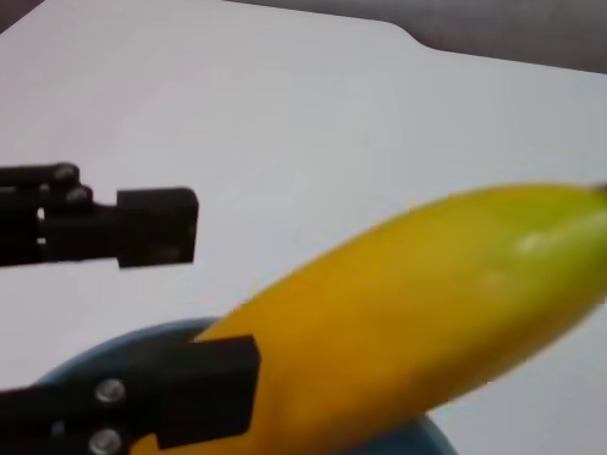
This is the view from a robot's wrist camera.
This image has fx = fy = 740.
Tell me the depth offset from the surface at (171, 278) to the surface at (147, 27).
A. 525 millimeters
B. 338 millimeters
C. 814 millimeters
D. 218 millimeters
D
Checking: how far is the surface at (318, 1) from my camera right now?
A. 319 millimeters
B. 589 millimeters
B
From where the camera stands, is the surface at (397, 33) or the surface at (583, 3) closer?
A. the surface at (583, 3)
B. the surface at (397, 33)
A
